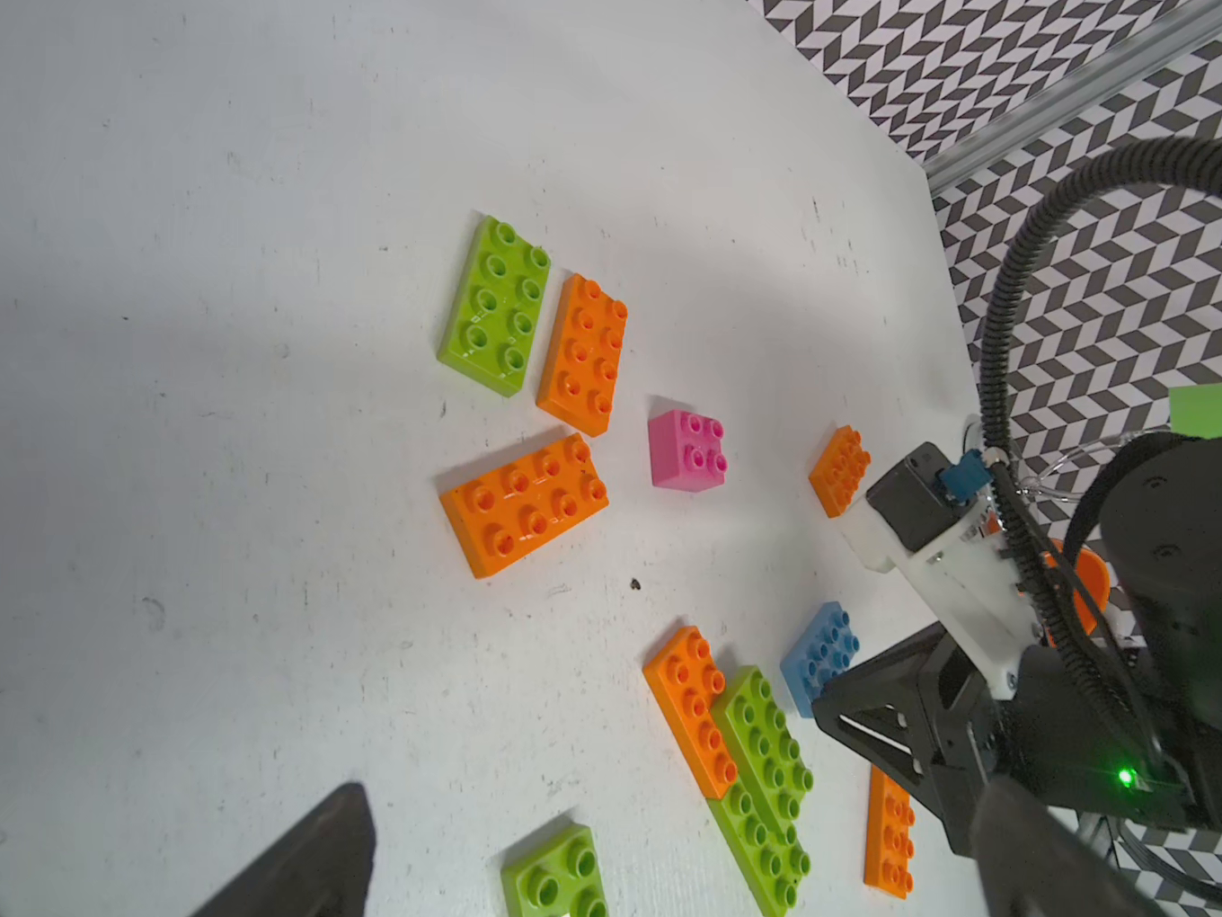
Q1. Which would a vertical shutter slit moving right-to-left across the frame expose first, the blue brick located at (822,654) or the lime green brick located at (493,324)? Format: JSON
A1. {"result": "the blue brick"}

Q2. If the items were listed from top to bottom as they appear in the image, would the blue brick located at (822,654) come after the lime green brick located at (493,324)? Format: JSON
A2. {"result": "yes"}

